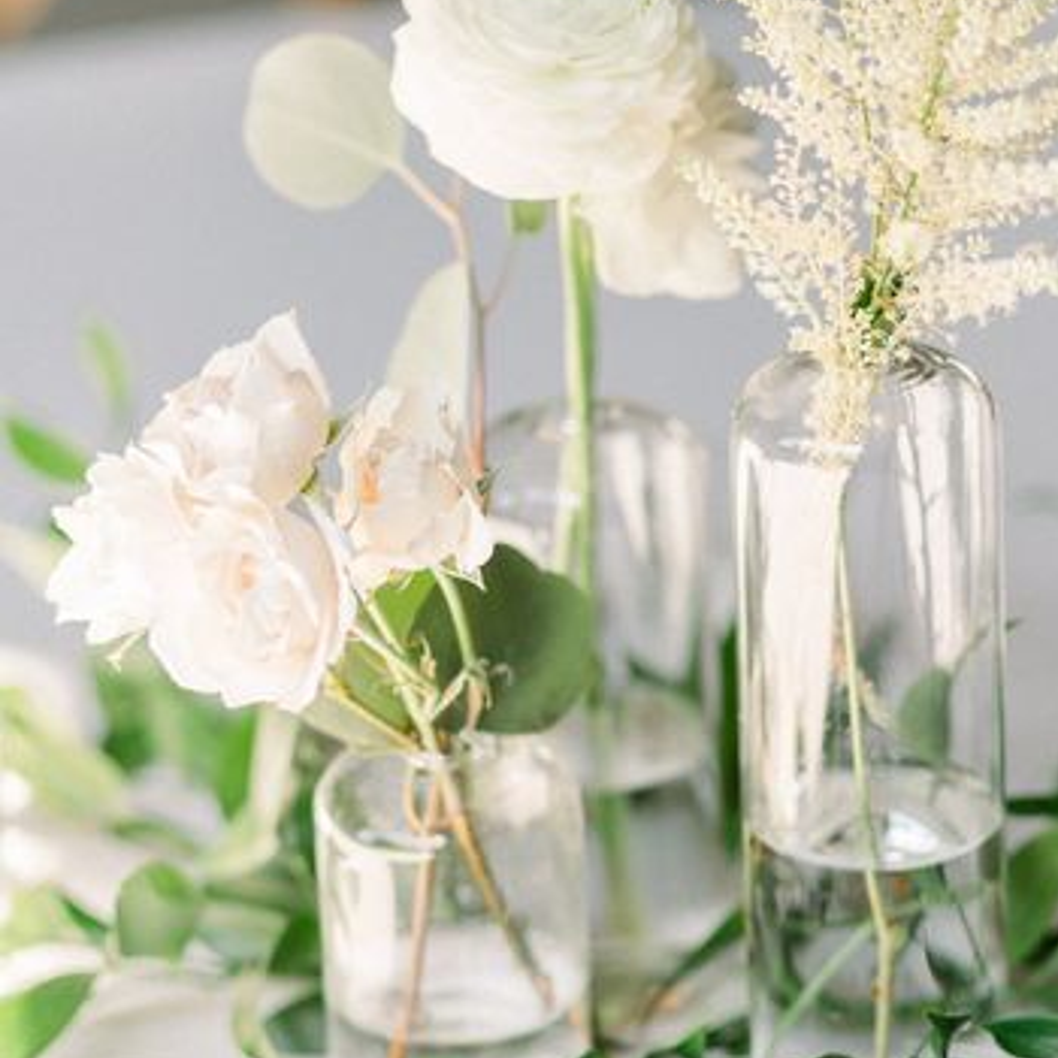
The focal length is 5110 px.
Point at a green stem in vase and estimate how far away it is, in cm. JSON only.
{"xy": [584, 563], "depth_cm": 122.3}
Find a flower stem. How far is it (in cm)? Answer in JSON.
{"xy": [869, 856], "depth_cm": 114.2}
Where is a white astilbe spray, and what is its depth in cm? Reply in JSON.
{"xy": [890, 74], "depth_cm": 107.1}
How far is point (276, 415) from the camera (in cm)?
105.9
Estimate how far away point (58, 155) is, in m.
1.61
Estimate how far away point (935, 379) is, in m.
1.13
